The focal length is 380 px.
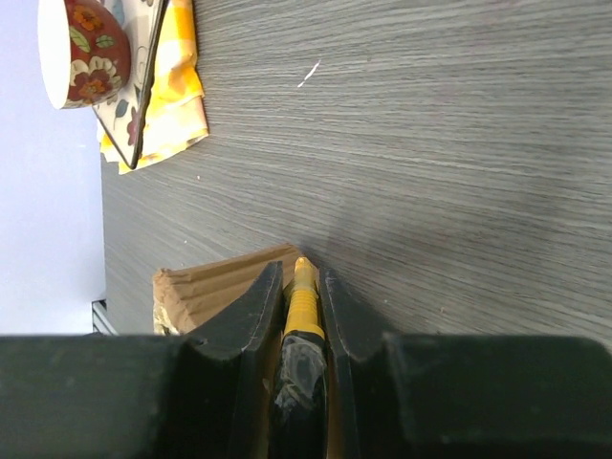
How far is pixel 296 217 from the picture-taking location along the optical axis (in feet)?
0.844

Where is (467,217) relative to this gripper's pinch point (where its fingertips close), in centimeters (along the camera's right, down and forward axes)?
(7.7, -2.3, 2.5)

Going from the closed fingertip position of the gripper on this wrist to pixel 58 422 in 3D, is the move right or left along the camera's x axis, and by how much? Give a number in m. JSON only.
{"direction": "left", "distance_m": 0.017}

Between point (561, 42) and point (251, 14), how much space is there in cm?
20.5

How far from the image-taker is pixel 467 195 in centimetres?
17.3

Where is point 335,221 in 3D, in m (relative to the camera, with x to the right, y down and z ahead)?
(0.017, -0.005, 0.233)

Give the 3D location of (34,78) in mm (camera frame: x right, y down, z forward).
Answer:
(-386, -213, 525)

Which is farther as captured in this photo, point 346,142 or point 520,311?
point 346,142

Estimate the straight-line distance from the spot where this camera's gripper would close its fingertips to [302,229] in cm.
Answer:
10.7

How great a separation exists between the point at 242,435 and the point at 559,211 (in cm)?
14.5

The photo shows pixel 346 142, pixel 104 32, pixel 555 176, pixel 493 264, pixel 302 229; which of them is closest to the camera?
pixel 555 176

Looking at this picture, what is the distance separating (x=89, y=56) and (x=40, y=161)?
0.992 ft

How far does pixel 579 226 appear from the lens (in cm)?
14.3

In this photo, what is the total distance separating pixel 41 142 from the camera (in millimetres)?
550

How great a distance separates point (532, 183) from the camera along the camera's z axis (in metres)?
0.153

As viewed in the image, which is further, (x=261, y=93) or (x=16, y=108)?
(x=16, y=108)

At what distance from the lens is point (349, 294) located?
108mm

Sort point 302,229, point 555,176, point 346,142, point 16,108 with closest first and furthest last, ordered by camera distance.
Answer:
point 555,176 → point 346,142 → point 302,229 → point 16,108

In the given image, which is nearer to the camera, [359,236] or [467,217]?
[467,217]

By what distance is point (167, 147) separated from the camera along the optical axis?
345mm

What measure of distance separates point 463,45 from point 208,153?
0.226 metres

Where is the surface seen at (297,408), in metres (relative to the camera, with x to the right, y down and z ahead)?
(-0.002, 0.034, 0.071)

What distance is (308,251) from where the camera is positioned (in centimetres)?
25.3

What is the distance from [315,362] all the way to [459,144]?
135mm

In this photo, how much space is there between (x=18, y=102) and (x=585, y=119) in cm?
65.0

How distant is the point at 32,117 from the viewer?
535 mm

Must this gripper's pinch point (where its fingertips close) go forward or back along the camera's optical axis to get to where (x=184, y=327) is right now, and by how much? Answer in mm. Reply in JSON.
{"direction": "forward", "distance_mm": 29}
